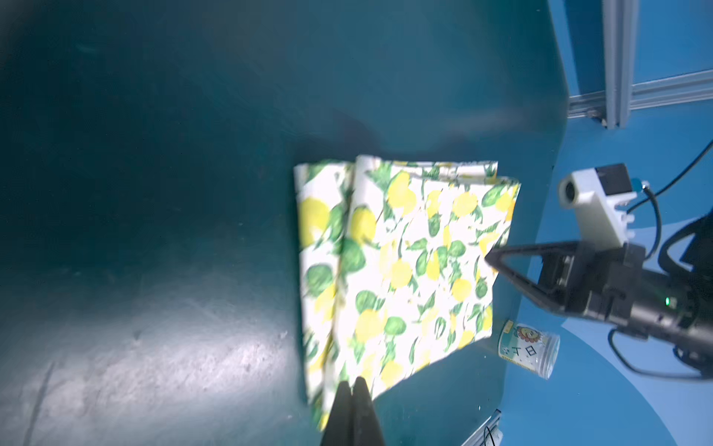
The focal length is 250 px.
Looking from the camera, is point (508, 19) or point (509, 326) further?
point (509, 326)

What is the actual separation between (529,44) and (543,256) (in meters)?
0.292

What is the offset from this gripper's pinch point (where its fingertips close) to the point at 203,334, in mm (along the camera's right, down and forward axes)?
(-77, -5, 36)

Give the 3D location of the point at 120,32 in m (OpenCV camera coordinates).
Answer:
(-0.086, -0.072, 0.093)

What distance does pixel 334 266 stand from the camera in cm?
16.2

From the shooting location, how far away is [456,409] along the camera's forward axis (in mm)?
409

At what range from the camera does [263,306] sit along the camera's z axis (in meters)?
0.150

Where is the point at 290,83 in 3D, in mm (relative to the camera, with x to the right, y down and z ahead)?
(-35, -81, 138)

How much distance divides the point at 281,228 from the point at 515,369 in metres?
0.708

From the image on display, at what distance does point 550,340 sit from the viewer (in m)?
0.471

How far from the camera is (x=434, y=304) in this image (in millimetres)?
228

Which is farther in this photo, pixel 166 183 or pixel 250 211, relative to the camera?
pixel 250 211

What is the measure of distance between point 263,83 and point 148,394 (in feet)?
0.501

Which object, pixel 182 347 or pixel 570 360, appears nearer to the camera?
pixel 182 347

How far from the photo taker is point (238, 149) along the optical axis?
0.126m

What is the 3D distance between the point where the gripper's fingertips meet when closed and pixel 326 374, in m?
0.087

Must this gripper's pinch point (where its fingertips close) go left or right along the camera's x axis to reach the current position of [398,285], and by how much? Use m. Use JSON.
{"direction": "right", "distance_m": 0.036}

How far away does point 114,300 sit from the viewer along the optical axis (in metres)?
0.104

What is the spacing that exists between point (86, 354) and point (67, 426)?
0.029 m

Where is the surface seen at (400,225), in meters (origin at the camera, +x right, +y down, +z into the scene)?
(0.034, -0.009, 0.178)

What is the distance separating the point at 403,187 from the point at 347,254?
5.8 centimetres

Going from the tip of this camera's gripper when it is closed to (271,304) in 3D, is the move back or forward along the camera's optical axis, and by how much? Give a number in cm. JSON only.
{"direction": "forward", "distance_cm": 5.9}

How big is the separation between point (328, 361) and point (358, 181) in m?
0.115

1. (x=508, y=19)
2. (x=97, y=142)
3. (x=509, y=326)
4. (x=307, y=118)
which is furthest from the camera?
(x=509, y=326)

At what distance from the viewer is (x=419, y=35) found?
0.652ft

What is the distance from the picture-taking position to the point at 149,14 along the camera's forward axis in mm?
97

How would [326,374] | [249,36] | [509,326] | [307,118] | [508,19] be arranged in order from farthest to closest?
1. [509,326]
2. [508,19]
3. [326,374]
4. [307,118]
5. [249,36]
